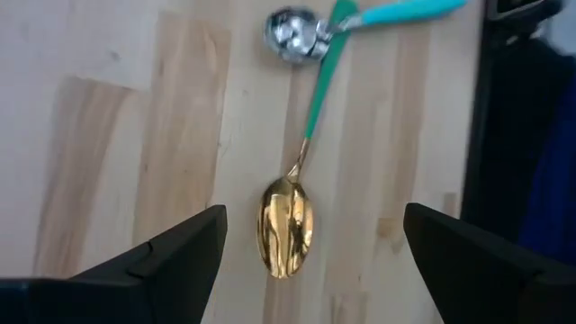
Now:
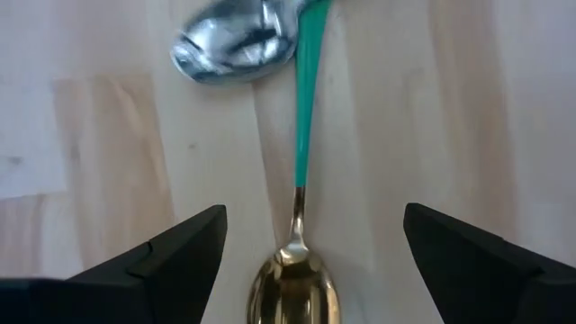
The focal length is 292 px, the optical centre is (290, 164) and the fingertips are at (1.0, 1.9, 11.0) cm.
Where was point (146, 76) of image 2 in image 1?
[228, 33]
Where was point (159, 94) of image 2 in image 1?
[234, 49]
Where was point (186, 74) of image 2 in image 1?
[266, 41]
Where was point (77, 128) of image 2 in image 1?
[169, 50]
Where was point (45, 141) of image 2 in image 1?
[142, 50]
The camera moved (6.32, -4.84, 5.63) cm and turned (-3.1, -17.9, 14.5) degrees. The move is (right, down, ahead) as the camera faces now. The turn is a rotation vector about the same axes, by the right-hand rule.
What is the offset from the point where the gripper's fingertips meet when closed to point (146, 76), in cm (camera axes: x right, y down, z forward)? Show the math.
Match in image 1: (228, 33)
Lens distortion: small
Corrected for the turn = (228, 33) rotated by (3.1, 17.9, -14.5) degrees = (286, 27)
Disparity in x = 286 - 146 = 140 px
Pixels from centre = 286 - 290 = -4 px
Depth = (focal length × move right - pixels from centre × move ahead) / disparity = (292 × 6.32 - (-4) × 5.63) / 140 = (1845.44 - (-22.52)) / 140 = 1867.96 / 140 = 13.3 cm
Right of the camera = (x - centre x) × depth / focal length = (146 - 290) × 13.3 / 292 = -6.6 cm
Down from the camera = (y - centre y) × depth / focal length = (76 - 164) × 13.3 / 292 = -4.0 cm
From the fingertips = (right, down, depth) - fingertips = (-6.6, -4.0, 13.3) - (1.0, 1.9, 11.0) = (-7.6, -5.9, 2.3) cm
Between the fingers? no
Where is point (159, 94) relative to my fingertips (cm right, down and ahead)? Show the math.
Match in image 1: (234, 49)
Lens distortion: small
Corrected for the turn = (234, 49) rotated by (3.1, 17.9, -14.5) degrees = (296, 40)
Disparity in x = 296 - 159 = 137 px
Pixels from centre = 296 - 290 = 6 px
Depth = (focal length × move right - pixels from centre × move ahead) / disparity = (292 × 6.32 - 6 × 5.63) / 137 = (1845.44 - 33.78) / 137 = 1811.66 / 137 = 13.2 cm
Right of the camera = (x - centre x) × depth / focal length = (159 - 290) × 13.2 / 292 = -5.9 cm
Down from the camera = (y - centre y) × depth / focal length = (94 - 164) × 13.2 / 292 = -3.2 cm
From the fingertips = (right, down, depth) - fingertips = (-5.9, -3.2, 13.2) - (1.0, 1.9, 11.0) = (-6.9, -5.1, 2.2) cm
Between the fingers? no
